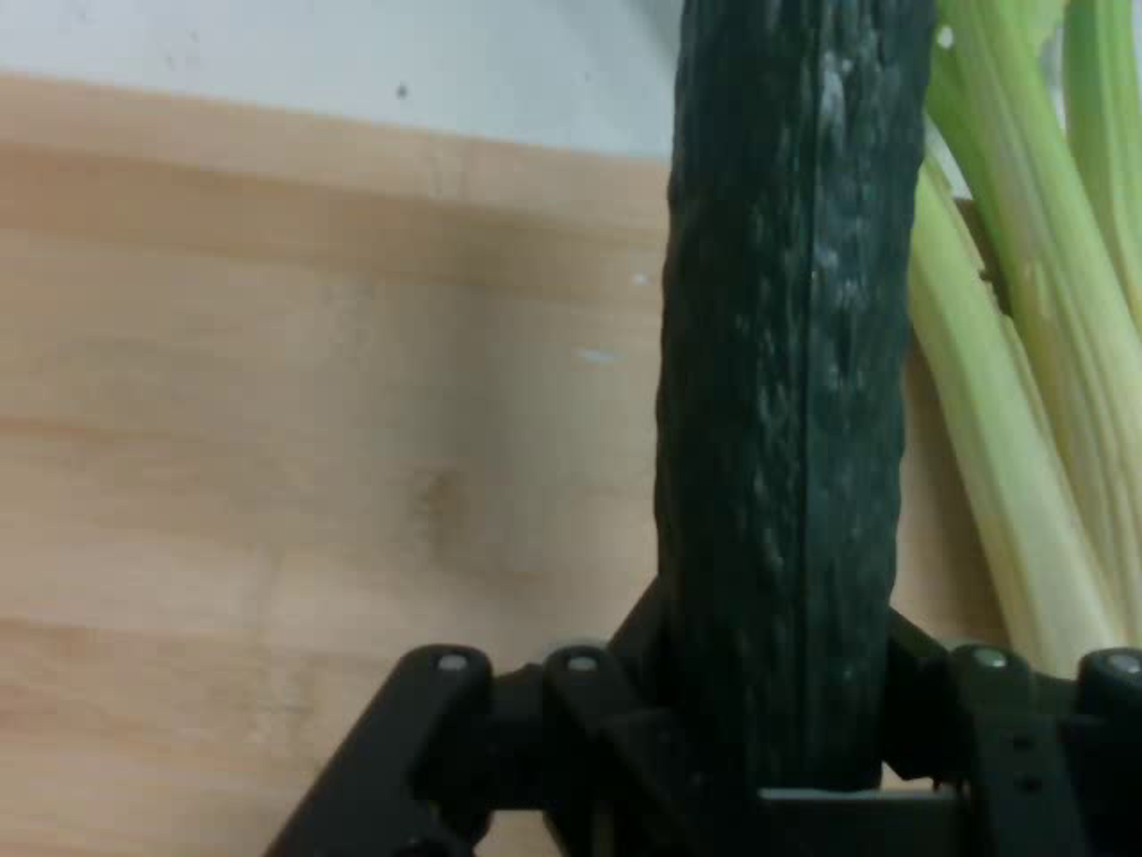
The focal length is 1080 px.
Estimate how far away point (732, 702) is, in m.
0.134
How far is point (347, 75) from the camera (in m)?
0.306
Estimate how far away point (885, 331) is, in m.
0.132
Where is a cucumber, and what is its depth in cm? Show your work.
Location: (798, 102)
Edge pixels: (660, 380), (900, 398)
Size in pixels = √((900 − 660)² + (398 − 380)²) = 241 px
Physical size ≈ 3.0 cm
Depth = focal length × physical size ÷ size in pixels = 1080 × 3.0 ÷ 241 = 13.4 cm
